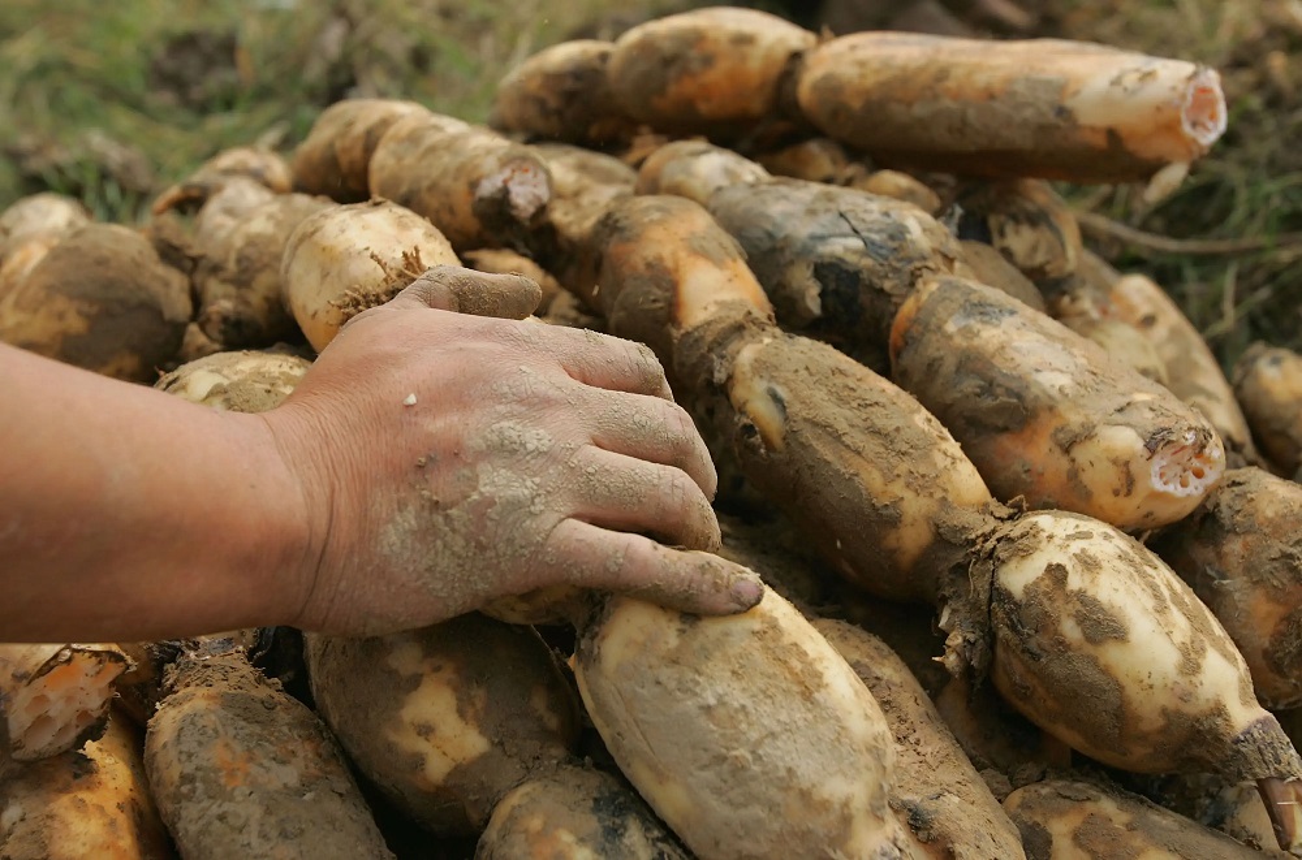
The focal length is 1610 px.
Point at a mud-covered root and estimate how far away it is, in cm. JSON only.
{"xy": [1012, 107], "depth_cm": 67.1}
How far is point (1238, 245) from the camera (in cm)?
90.2
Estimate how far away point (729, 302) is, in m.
0.596
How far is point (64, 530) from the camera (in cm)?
40.8
